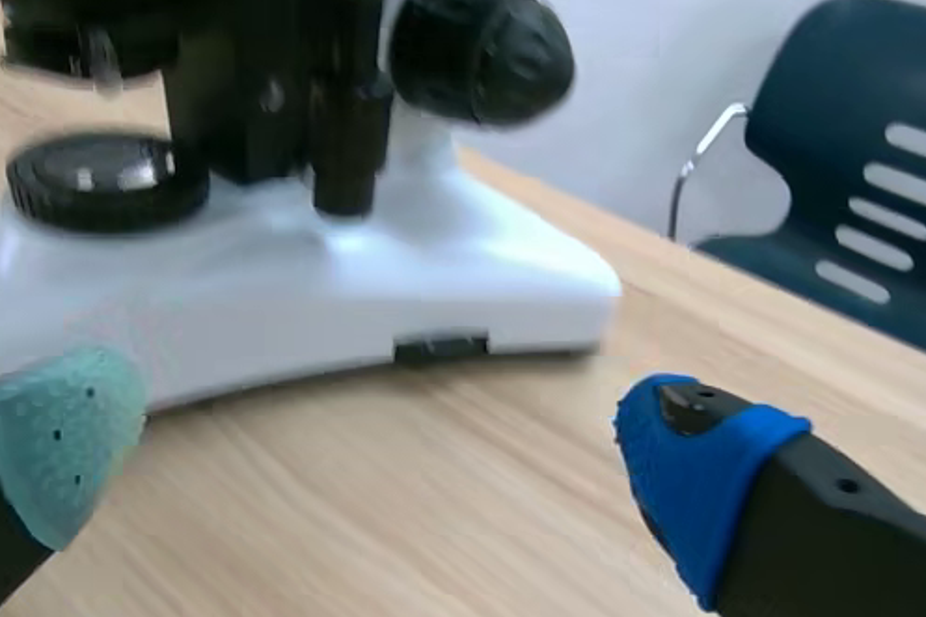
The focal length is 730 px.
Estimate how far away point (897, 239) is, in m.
1.008
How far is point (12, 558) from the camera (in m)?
0.101
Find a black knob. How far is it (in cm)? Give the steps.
Position in the image: (481, 54)
Edges: (396, 22), (572, 81)
Size in the image = √((572 − 396)² + (81 − 22)²) = 186 px
Real size ≈ 6.7 cm
Distance = focal length × real size / size in the image = 730 × 6.7 / 186 = 26.3 cm
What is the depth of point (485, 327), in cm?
30.8
